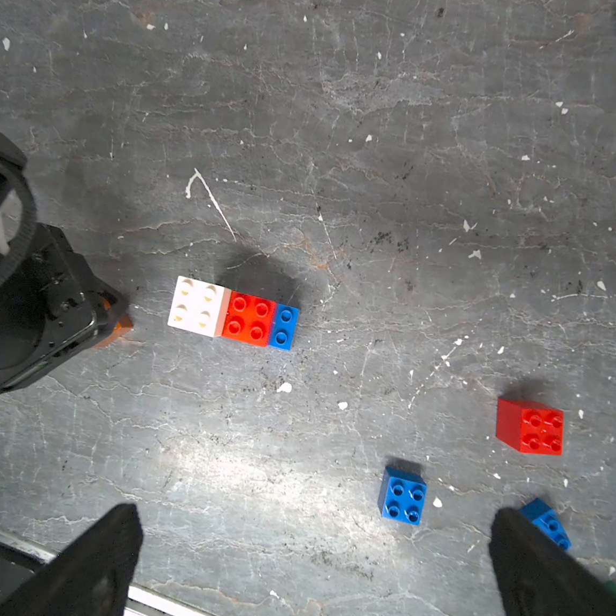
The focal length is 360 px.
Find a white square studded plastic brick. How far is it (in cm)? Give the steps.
Pixel: (201, 300)
Edges: (172, 300), (225, 313)
Apparent size = √((225 − 172)² + (313 − 300)²) = 55 px
Actual size ≈ 3.5 cm
Distance = focal length × actual size ÷ apparent size = 360 × 3.5 ÷ 55 = 22.9 cm
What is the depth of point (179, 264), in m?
0.310
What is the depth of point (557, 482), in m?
0.310
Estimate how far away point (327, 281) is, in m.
0.311
